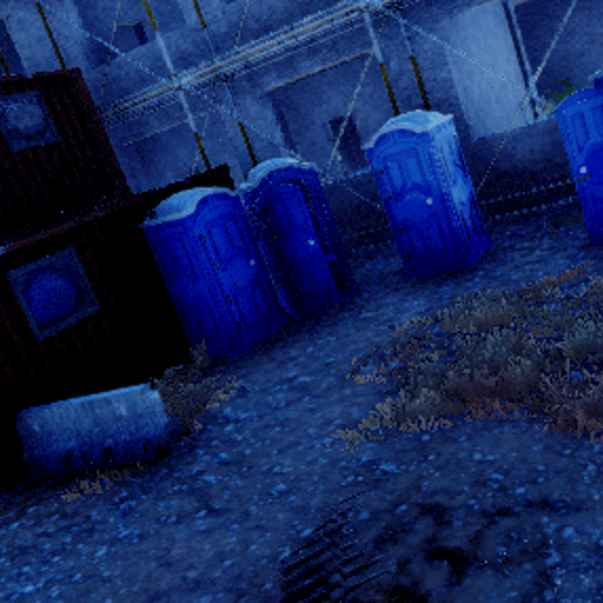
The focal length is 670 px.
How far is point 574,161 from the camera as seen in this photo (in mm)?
8071

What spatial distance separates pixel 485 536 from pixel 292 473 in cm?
216

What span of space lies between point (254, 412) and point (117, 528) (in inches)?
76.4

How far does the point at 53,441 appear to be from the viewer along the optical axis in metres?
8.13

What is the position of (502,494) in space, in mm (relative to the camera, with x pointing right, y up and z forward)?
(1406, -1312, 4636)

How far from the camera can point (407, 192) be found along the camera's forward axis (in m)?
10.0

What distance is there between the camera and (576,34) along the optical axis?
20.8 meters

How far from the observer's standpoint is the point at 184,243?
9.77 metres

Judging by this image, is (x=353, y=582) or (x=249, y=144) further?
(x=249, y=144)

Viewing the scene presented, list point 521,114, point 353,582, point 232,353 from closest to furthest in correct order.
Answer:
point 353,582 < point 232,353 < point 521,114

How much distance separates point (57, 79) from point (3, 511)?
8204 millimetres

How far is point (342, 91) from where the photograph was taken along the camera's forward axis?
2130cm

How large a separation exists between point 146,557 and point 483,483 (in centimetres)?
277

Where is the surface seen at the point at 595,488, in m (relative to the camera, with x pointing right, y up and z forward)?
(1.93, -1.20, 4.33)

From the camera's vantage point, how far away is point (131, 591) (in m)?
5.32

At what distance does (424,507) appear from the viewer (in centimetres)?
485

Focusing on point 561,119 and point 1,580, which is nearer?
point 1,580

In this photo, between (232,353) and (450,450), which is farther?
(232,353)

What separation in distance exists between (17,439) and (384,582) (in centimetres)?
563

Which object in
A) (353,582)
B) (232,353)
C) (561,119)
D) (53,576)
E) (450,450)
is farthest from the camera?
(232,353)

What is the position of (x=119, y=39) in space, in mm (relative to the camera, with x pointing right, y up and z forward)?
(-5965, 8817, 22569)

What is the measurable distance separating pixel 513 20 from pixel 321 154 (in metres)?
7.55

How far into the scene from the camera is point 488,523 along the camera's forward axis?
4413 mm
